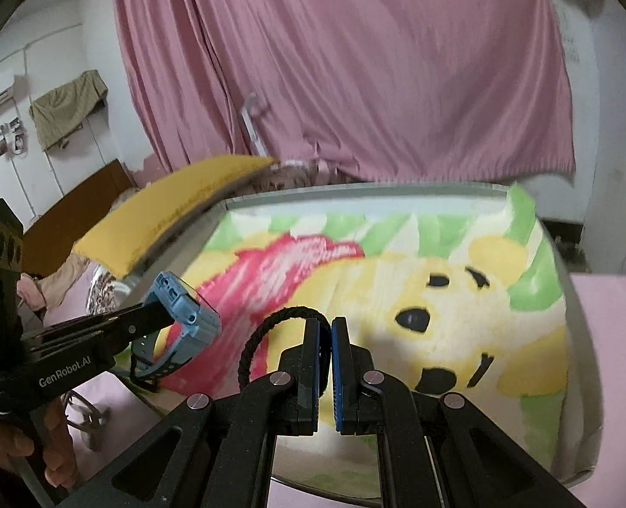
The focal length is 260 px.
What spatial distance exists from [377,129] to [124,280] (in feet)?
3.69

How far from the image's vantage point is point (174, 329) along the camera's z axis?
0.685 feet

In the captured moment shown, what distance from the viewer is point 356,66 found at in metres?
0.90

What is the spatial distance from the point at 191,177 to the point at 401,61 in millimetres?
902

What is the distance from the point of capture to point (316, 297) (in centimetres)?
20.0

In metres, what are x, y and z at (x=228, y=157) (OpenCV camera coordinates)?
(-0.287, -0.330, 0.826)

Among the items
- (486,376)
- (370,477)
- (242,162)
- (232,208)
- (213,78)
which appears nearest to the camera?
(370,477)

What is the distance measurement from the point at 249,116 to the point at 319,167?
20.88 inches

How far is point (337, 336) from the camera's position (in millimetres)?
106

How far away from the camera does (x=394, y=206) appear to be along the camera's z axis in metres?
0.26

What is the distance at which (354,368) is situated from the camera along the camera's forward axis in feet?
0.29

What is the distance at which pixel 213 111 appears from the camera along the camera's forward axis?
1292mm

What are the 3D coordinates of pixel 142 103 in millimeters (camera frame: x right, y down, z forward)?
(-1211, -1064, 1350)

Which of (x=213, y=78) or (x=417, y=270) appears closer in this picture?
(x=417, y=270)

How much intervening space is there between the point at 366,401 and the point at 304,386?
2.1 centimetres

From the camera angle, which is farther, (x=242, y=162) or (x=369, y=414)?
(x=242, y=162)

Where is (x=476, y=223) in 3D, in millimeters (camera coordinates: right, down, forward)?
(156, -30, 217)

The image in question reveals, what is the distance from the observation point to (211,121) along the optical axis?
1.33 meters

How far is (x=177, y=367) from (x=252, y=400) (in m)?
0.11

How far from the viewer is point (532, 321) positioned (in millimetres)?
121

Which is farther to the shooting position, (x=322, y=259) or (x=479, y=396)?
(x=322, y=259)

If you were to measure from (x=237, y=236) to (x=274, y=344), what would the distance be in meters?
0.17

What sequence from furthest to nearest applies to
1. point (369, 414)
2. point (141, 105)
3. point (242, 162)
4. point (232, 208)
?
point (141, 105) > point (242, 162) > point (232, 208) > point (369, 414)
